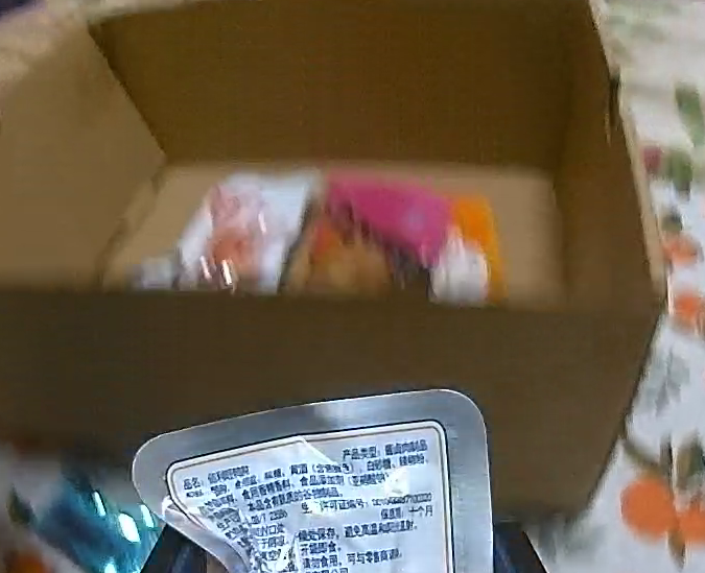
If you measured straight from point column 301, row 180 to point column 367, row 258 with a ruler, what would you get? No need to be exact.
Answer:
Straight line: 11 cm.
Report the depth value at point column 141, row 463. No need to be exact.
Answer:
It's roughly 11 cm from the lens.
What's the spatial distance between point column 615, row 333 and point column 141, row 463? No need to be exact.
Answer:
The distance is about 12 cm.
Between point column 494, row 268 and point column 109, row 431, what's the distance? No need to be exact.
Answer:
Looks like 20 cm.
